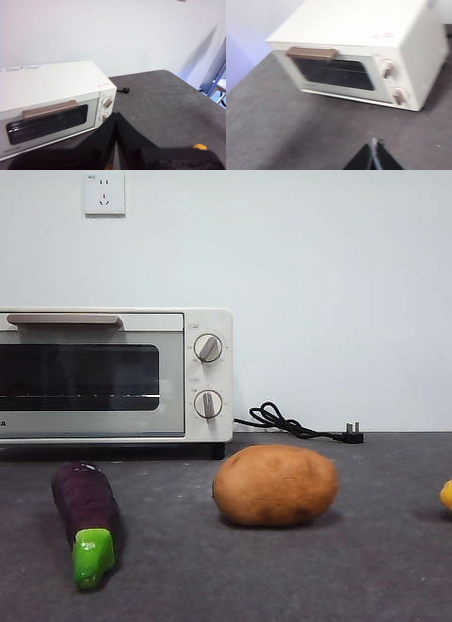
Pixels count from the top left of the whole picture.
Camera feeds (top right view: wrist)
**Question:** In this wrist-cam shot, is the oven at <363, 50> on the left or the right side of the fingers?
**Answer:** left

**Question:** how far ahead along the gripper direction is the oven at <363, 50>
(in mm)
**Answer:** 413

